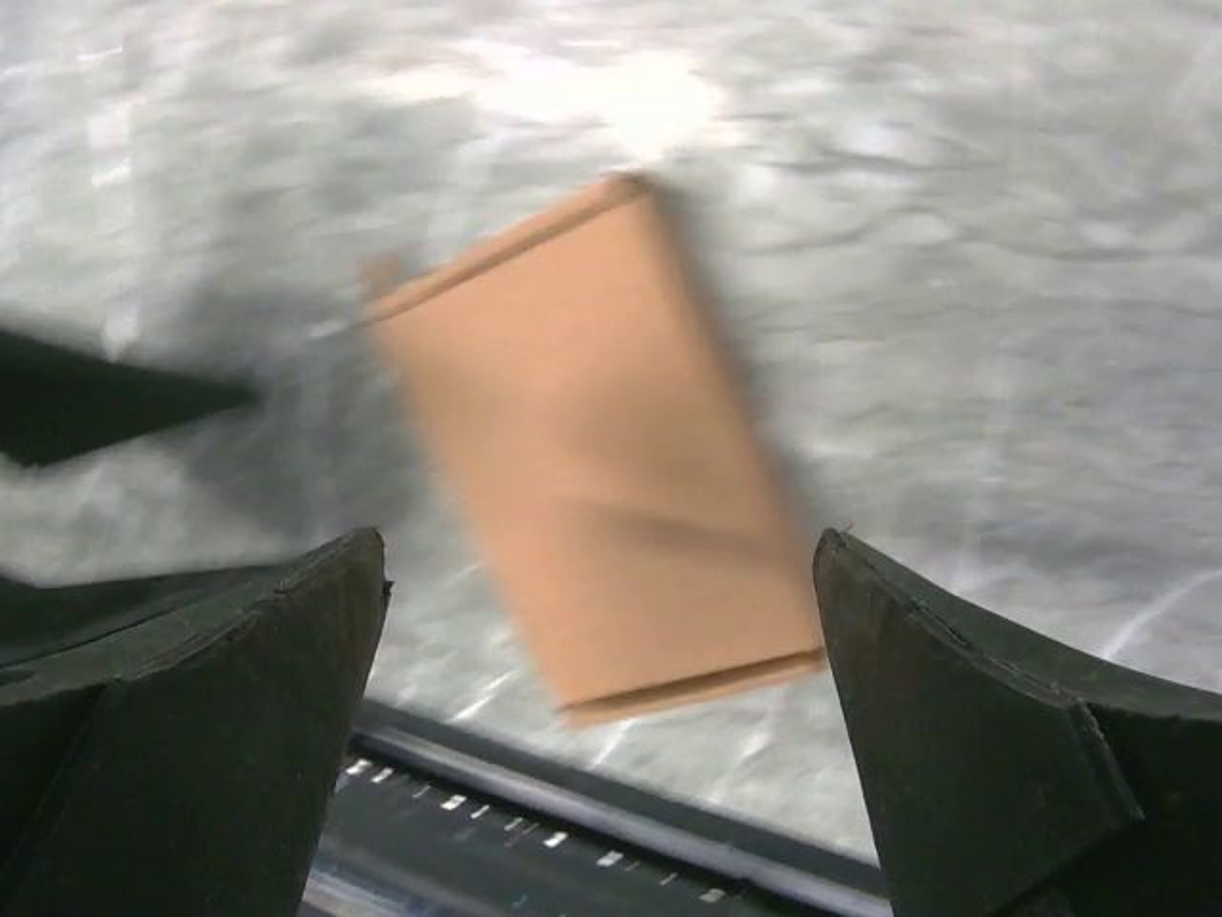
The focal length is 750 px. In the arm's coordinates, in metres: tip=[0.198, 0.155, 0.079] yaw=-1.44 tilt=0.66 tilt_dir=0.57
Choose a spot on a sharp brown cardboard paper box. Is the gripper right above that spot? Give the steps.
Sharp brown cardboard paper box: at (579, 411)
Where the gripper would land: (662, 478)
Gap right in the picture ≈ -0.021 m
Gap up in the picture ≈ 0.016 m
Picture right, in the arm's axes = (cos(yaw), sin(yaw)) = (cos(-1.44), sin(-1.44)) = (0.130, -0.991)
Picture up, in the arm's axes = (-sin(yaw), cos(yaw)) = (0.991, 0.130)
Move = gap right · picture right + gap up · picture up = -0.021 · (0.130, -0.991) + 0.016 · (0.991, 0.130) = (0.013, 0.023) m
New position = tip + move = (0.198, 0.155) + (0.013, 0.023) = (0.211, 0.178) m
Distance to move = √(0.013² + 0.023²) = 0.026 m
Lined up (within 0.02 m)? 0.026 ≥ 0.02, so no
